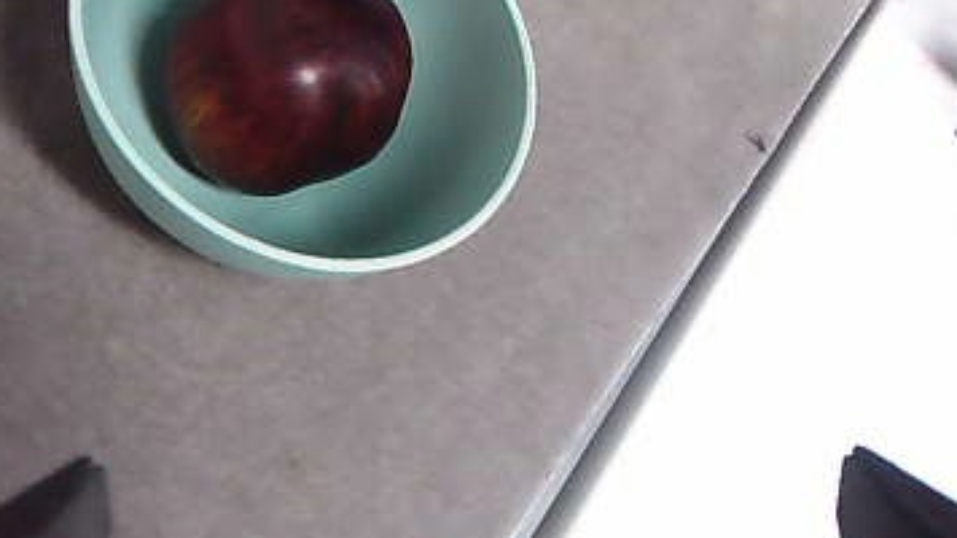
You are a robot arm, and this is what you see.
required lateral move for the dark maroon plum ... Left.
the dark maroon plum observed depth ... 28.9 cm.
